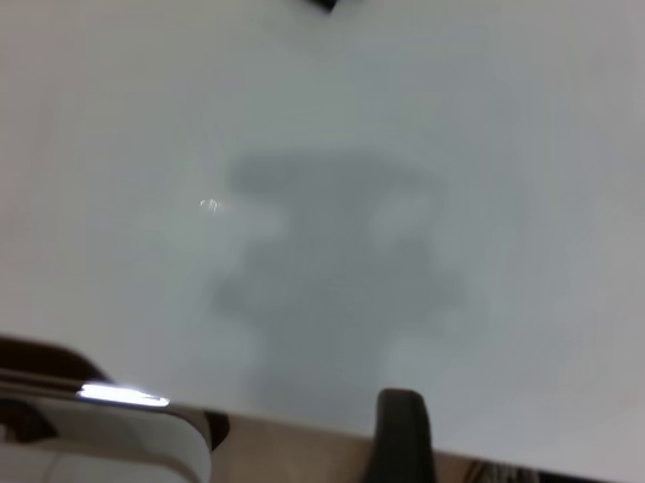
Is point 441,427 nearer the camera than point 289,465 is?
Answer:
Yes.
How far back from the lens is point 3,317? Report lengths in centimetres. Digits only.
Answer:
47.5
Where along the depth axis is point 590,37, counting from the camera? Report lengths in centimetres. Digits only.
Answer:
51.0
